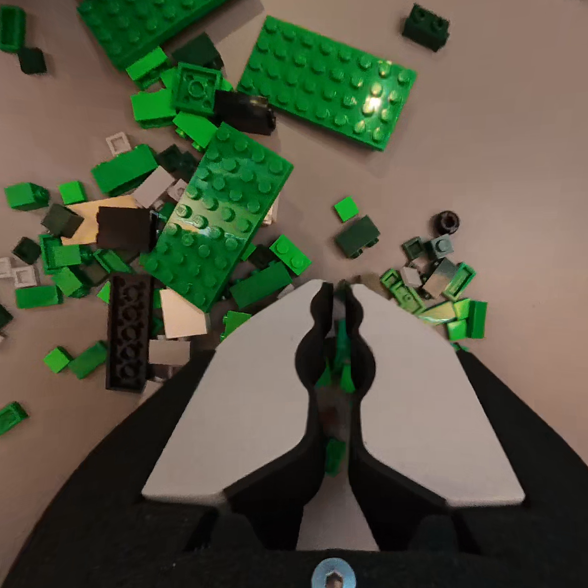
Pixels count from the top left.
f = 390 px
camera depth of the black plate near [127, 334] (centimeters) = 16.4
range to pixel [457, 97] (centimeters) = 16.0
front-most of pixel [367, 155], pixel [289, 329] = pixel [289, 329]
3D distance between the black plate near [127, 334] and pixel [367, 155] (centimeters) = 12.3
pixel [22, 302] z distance from camera (centimeters) = 16.8
